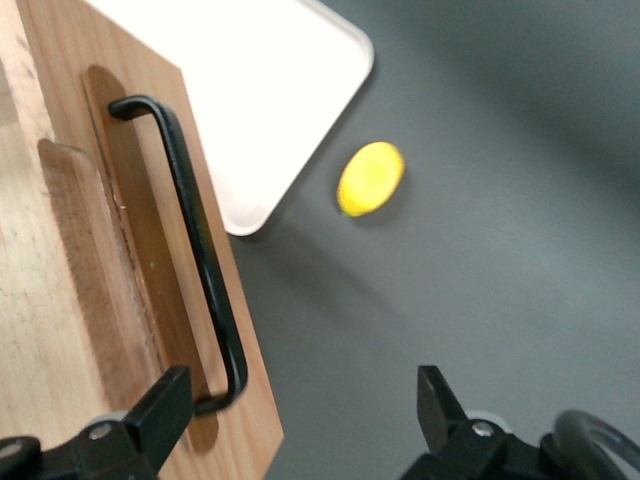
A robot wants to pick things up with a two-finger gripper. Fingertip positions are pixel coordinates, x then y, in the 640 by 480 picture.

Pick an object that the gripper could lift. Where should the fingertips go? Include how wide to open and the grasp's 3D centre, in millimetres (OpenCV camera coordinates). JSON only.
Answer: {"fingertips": [[340, 167], [401, 196]], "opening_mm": 75, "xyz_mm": [50, -64, 423]}

